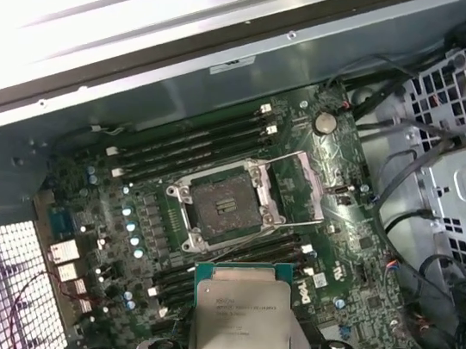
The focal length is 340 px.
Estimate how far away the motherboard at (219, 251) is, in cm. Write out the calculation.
Real size ≈ 29.4 cm
Edge pixels: (68, 288), (370, 216)
Size in pixels = sqrt((370 - 68)^2 + (288 - 216)^2) = 310 px
Depth = focal length * real size / size in pixels = 340 * 29.4 / 310 = 32.2 cm
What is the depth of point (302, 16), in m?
0.18
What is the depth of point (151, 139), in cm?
32.7
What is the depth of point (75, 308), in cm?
31.1
